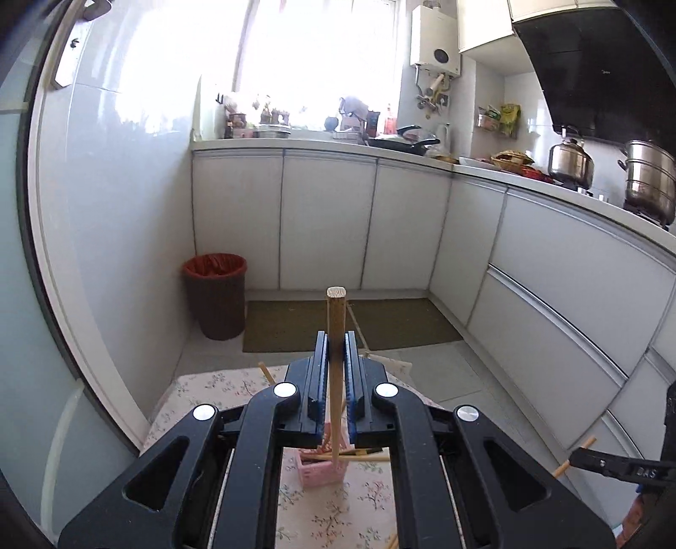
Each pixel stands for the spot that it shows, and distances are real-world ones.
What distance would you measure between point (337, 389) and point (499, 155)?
1.500m

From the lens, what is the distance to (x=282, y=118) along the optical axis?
1400 mm

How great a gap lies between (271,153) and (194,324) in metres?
0.819

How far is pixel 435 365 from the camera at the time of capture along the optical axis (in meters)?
0.978

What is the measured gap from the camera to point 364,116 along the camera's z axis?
1.308 metres

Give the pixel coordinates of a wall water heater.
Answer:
(437,38)

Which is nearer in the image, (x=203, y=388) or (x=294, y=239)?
(x=203, y=388)

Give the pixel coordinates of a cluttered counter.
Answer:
(485, 169)

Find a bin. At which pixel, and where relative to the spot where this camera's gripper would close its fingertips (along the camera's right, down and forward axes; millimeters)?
(216,295), offset (-450, 35, 756)

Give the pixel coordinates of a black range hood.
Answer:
[592,67]

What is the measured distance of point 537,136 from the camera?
1019 millimetres

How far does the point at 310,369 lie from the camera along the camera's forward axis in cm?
9.4

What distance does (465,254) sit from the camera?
108.7 cm

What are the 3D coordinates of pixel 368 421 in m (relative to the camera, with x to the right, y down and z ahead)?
(0.009, 0.044, 0.070)

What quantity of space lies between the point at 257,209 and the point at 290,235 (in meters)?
0.187

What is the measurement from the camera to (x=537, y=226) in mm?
679

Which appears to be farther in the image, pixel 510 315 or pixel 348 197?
pixel 348 197

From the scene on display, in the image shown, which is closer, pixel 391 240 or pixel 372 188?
pixel 372 188

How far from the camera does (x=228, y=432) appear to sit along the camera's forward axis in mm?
63

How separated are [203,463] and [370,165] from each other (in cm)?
115.6

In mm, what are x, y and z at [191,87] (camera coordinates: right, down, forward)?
(-577, -741, 694)
